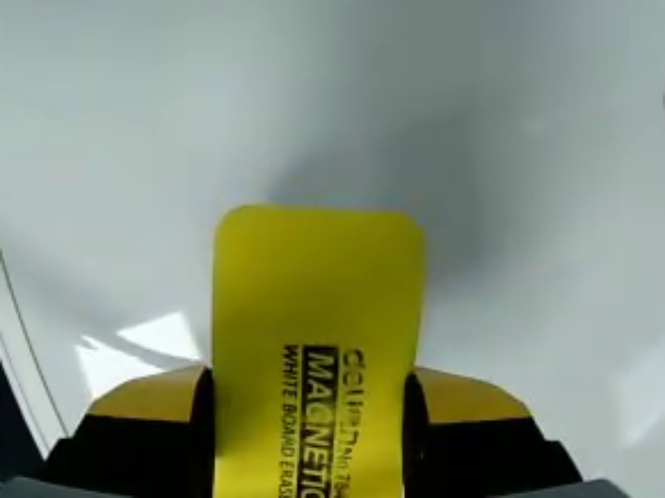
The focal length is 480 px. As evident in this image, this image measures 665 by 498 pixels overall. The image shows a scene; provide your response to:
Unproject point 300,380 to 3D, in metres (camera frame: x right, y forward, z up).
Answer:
(-0.007, 0.103, -0.029)

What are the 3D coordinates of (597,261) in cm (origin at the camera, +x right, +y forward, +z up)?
(12.1, 19.8, -1.0)

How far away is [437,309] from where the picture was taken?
0.188 m

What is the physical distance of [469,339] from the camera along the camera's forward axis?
190mm

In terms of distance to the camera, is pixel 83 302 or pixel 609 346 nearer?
pixel 83 302

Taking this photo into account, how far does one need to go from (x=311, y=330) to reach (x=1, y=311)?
145 millimetres

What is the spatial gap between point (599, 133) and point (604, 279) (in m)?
0.068

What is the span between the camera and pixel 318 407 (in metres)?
0.103

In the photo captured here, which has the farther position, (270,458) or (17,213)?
(17,213)

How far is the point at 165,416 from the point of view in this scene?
0.084 m

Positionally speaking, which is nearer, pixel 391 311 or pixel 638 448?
pixel 391 311

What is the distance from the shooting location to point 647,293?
0.667 feet

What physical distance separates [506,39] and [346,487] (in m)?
0.184

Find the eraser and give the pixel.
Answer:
(318,304)

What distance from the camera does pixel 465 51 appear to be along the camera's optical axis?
0.607 ft

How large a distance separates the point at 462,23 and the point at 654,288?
6.35 inches

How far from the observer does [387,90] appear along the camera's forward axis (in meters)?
0.181

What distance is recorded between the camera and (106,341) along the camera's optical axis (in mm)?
171
